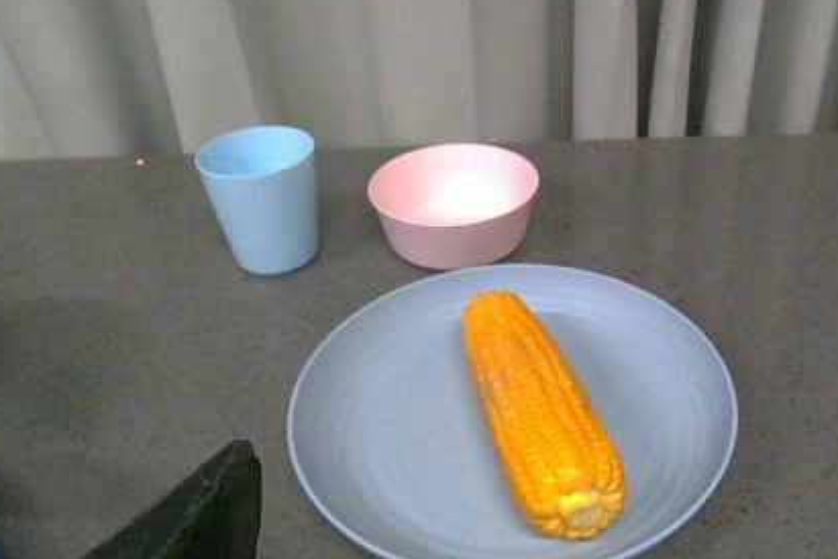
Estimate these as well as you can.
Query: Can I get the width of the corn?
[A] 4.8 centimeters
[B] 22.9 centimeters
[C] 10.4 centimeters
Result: A
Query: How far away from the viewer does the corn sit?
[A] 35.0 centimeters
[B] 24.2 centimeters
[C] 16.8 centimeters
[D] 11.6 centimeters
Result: A
